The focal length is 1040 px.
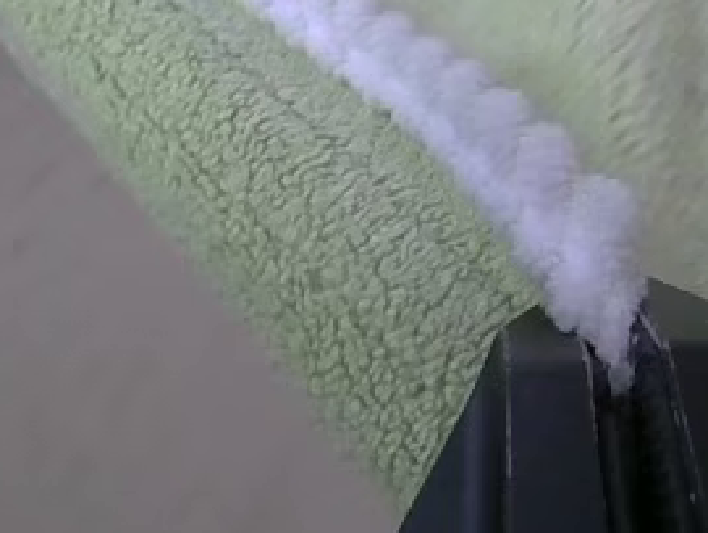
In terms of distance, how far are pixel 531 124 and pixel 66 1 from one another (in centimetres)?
6.1

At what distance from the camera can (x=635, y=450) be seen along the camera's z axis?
0.240 feet

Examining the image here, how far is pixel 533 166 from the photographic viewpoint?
0.324 ft

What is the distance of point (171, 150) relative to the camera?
0.117 metres

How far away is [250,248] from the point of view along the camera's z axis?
0.110m

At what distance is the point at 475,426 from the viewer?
7.0 centimetres

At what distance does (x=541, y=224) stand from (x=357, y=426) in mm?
27

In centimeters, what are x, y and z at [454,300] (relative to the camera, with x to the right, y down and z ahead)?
(0.9, 0.3, 9.4)

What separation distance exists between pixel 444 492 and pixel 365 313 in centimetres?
3.4

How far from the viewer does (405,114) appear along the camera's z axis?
106 mm

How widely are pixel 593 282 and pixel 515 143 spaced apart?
2.5 cm

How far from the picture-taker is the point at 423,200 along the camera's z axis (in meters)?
0.099

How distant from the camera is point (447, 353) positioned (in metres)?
0.094

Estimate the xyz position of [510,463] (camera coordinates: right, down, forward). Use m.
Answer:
(0.010, 0.012, 0.065)

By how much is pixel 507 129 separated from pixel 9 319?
13.2 cm

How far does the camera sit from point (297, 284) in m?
0.106

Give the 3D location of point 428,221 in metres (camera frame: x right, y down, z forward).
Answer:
(0.007, -0.004, 0.098)
